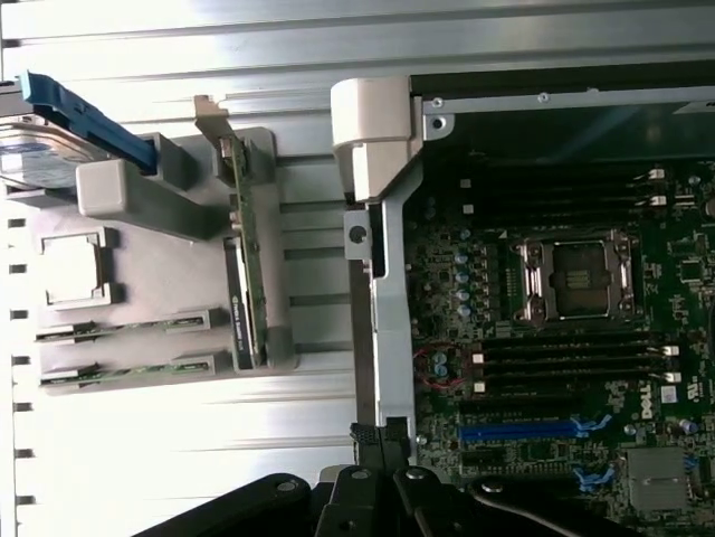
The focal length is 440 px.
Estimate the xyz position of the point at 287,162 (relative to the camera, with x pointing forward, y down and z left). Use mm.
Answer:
(375, -94, 59)

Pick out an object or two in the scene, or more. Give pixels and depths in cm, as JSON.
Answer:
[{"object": "upright card", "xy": [247, 257], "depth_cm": 29.4}, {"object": "CPU chip", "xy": [73, 270], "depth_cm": 35.8}, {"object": "CPU socket", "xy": [575, 281], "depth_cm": 34.5}, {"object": "silver hard drive", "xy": [34, 157], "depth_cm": 27.6}]

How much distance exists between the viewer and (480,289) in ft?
1.14

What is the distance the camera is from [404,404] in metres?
0.20

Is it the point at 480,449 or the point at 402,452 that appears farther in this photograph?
the point at 480,449

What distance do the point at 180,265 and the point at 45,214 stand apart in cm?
12.8

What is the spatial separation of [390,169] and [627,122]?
6.39 inches

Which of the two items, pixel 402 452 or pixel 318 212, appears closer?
pixel 402 452

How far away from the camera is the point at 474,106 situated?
20.5 cm

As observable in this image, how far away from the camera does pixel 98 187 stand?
232mm

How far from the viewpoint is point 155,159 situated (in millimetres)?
337

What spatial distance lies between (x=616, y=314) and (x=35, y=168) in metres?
0.43

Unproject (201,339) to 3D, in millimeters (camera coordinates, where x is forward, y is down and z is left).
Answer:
(365, 55, 129)

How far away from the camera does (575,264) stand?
13.60 inches

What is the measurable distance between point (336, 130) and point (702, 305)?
1.072ft

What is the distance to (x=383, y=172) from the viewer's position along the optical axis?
20.8 cm

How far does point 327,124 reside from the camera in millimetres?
374

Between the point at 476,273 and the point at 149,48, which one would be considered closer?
the point at 476,273
